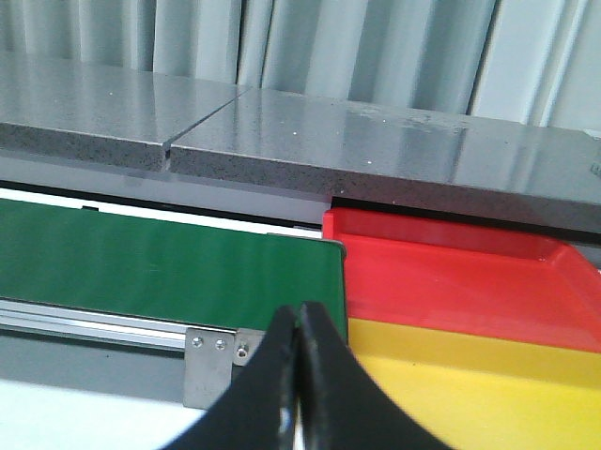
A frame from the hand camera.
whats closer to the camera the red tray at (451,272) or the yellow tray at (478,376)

The yellow tray

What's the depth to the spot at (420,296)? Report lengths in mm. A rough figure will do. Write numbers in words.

Five hundred three millimetres

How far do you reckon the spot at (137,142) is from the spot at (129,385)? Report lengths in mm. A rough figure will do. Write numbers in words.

Three hundred forty-six millimetres

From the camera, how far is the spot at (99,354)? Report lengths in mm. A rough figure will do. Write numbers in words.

Three hundred sixty-eight millimetres

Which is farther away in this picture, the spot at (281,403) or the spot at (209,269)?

The spot at (209,269)

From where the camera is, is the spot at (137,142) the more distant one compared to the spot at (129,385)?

Yes

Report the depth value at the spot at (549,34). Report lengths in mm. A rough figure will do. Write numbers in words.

One thousand eighty-five millimetres

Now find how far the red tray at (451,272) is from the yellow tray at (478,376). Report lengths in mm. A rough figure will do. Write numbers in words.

One hundred eighty-three millimetres

